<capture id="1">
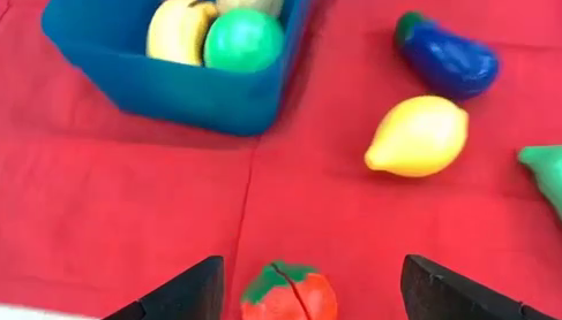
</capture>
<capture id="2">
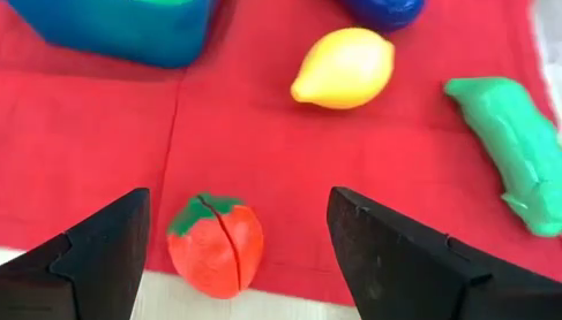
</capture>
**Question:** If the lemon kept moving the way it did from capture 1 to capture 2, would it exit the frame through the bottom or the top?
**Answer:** the top

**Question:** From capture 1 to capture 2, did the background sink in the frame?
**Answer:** no

